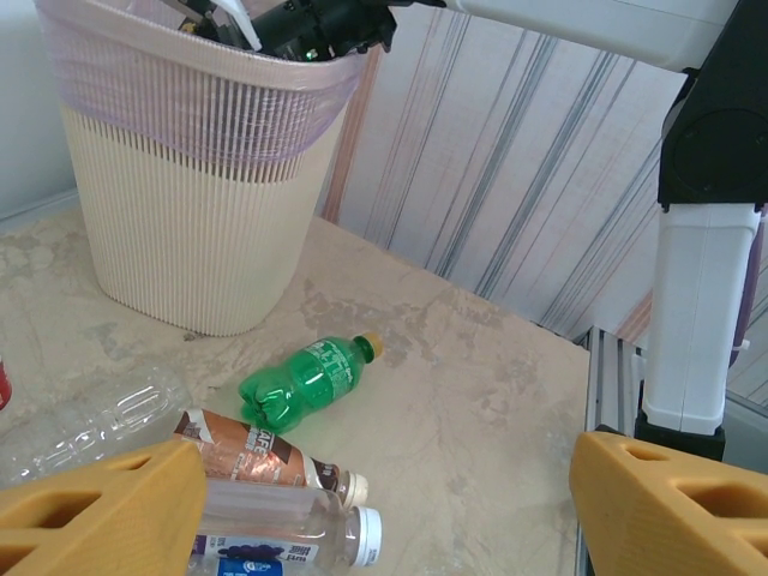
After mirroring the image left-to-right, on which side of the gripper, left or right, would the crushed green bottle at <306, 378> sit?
right
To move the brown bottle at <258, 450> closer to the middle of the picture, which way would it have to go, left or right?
right
